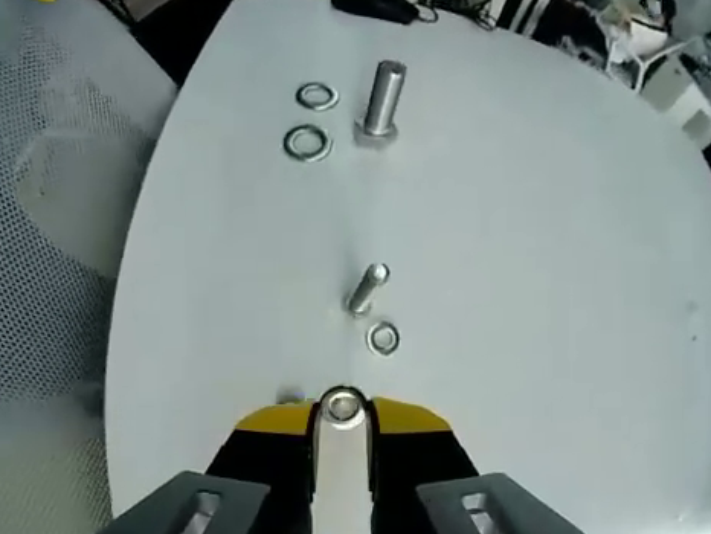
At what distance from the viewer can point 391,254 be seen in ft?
0.67

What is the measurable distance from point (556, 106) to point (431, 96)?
0.19 meters

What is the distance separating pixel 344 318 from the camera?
0.19 m

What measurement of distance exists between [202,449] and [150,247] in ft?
0.43

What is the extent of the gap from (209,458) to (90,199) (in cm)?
20.9

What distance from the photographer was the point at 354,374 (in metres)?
0.18

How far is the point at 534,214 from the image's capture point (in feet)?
0.78

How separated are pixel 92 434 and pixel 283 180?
0.774 feet

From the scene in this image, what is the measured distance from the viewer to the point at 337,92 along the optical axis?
0.813 ft

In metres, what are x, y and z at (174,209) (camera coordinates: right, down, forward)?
(-0.123, -0.039, 0.194)

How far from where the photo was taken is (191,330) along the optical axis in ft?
0.56

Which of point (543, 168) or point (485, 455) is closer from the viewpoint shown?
point (485, 455)

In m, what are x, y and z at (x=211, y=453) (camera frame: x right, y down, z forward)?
(-0.079, 0.107, 0.147)

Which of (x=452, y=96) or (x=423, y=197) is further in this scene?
(x=452, y=96)

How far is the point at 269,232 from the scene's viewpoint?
0.20m

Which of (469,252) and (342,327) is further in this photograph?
(469,252)

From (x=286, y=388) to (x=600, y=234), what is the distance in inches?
11.91

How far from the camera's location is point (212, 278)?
0.598 ft

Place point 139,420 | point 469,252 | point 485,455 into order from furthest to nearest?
point 469,252 > point 485,455 > point 139,420

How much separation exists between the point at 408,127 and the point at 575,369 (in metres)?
0.23

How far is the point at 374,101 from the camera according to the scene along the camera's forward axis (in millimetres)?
197

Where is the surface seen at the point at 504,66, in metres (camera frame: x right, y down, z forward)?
(0.192, -0.247, 0.317)

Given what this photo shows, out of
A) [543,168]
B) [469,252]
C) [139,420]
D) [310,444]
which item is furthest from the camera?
[543,168]
